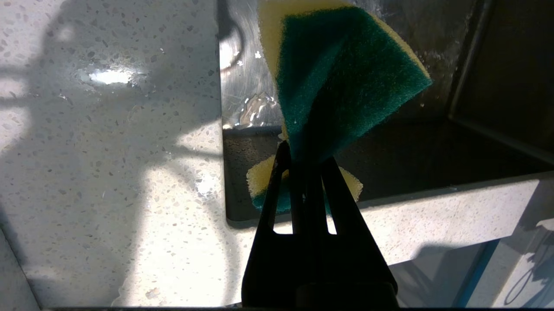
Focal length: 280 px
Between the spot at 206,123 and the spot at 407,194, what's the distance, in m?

Best guess: 0.238 metres.

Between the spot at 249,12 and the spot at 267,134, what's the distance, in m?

Best guess: 0.176 metres.

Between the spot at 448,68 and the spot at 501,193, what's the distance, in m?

Best guess: 0.252 metres.

